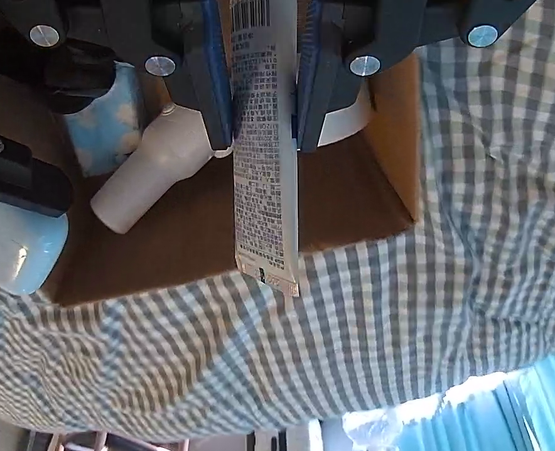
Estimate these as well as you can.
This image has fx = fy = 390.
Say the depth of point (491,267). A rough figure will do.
The distance between the lens and point (491,267) is 0.34 m.
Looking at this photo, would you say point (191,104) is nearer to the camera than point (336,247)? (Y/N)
Y.
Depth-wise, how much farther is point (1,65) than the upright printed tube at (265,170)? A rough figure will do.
The depth offset of point (1,65) relative to the upright printed tube at (265,170) is 0.05 m.
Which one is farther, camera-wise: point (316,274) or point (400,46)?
Given point (316,274) and point (400,46), the farther one from the lens is point (316,274).
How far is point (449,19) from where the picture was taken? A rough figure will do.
Seen from the camera, point (449,19) lies at a depth of 0.07 m.
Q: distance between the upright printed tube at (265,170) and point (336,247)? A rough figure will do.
The 3D distance between the upright printed tube at (265,170) and point (336,247) comes to 0.09 m.
